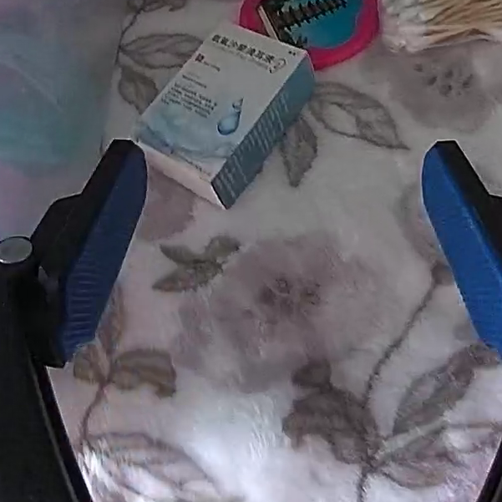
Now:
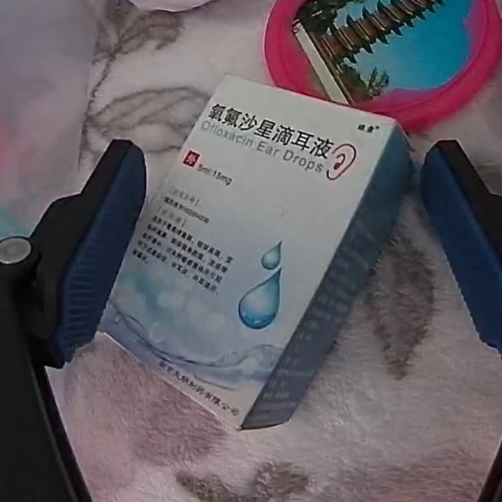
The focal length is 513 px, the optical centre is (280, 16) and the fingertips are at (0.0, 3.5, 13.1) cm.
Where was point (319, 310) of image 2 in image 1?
[257, 133]
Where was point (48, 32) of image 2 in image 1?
out of view
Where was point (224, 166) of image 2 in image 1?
[217, 62]
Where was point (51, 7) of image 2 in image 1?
out of view
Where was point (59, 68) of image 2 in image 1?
[102, 13]
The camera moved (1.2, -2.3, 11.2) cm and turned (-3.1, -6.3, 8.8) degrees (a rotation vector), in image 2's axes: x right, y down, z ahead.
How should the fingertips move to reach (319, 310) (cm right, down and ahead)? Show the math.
Match in image 1: (257, 133)
Lens distortion: too large to triangulate
Estimated depth ≈ 8.9 cm
Right of the camera ≈ 0.8 cm
Down from the camera ≈ 5.8 cm
From the fingertips = (right, down, depth) - fingertips = (0.8, 5.8, 8.9) - (0.0, 3.5, 13.1) = (0.8, 2.3, -4.2) cm
Would the fingertips close on that exact spot? maybe
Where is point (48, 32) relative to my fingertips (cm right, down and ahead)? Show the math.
Match in image 1: out of view, so can't triangulate
Estimated depth ≈ 15.7 cm
Right of the camera ≈ -7.6 cm
Down from the camera ≈ 0.5 cm
From the fingertips = (right, down, depth) - fingertips = (-7.6, 0.5, 15.7) - (0.0, 3.5, 13.1) = (-7.6, -3.0, 2.6) cm
Would the fingertips close on that exact spot? no
